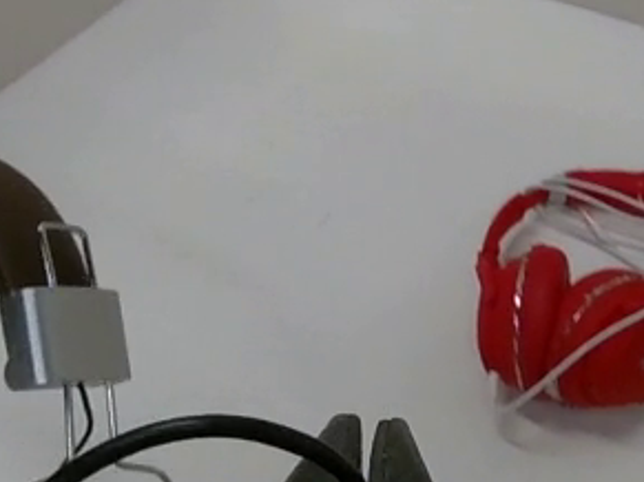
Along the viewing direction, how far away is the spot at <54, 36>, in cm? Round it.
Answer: 87 cm
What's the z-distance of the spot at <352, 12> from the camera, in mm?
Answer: 827 mm
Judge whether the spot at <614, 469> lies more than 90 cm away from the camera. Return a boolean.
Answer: false
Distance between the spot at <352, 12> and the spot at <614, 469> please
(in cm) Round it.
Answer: 51 cm
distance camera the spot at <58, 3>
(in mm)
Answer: 862 mm
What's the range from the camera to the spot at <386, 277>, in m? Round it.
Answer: 0.61 m
